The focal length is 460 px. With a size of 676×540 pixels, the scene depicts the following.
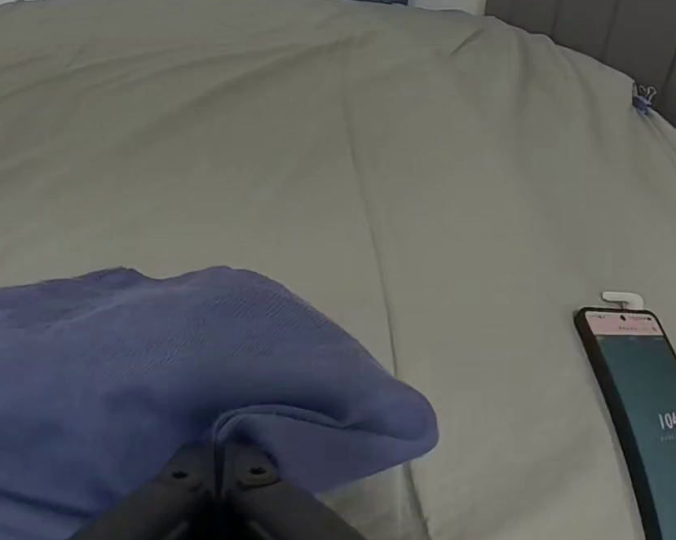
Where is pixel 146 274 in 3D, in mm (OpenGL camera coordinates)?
(-103, -3, -235)

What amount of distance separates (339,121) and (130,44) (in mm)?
319

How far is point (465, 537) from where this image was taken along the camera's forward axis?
168 mm

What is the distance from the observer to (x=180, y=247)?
0.832 feet

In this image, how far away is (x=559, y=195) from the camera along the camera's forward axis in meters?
0.368

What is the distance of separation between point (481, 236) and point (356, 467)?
215mm

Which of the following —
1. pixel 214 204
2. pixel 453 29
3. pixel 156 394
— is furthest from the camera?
pixel 453 29

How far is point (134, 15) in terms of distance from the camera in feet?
2.106

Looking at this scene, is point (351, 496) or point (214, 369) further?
point (351, 496)

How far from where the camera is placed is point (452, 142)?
400mm

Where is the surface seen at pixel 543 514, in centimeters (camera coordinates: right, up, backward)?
(9.7, -10.6, -17.9)

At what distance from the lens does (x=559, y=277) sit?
0.972 ft

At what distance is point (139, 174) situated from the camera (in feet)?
0.971

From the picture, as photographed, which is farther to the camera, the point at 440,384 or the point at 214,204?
the point at 214,204

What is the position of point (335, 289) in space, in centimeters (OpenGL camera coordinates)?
(-0.1, -1.1, -25.5)

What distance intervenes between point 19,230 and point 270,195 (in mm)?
166

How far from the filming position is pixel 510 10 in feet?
2.885

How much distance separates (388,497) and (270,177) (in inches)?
8.74

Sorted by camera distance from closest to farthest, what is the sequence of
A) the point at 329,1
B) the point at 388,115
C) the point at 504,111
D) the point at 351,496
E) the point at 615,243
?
the point at 351,496 → the point at 615,243 → the point at 388,115 → the point at 504,111 → the point at 329,1

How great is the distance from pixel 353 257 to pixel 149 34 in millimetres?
487

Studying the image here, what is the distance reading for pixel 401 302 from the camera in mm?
256

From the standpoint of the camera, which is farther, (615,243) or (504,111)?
(504,111)

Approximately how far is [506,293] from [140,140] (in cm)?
28.5
